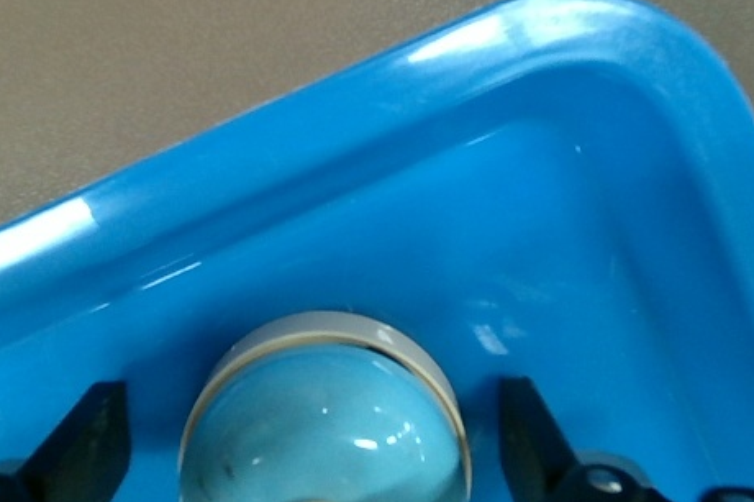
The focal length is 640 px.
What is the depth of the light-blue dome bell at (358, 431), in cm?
13.5
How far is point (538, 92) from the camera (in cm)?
12.9
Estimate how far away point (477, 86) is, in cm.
11.5
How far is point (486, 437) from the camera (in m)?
0.152
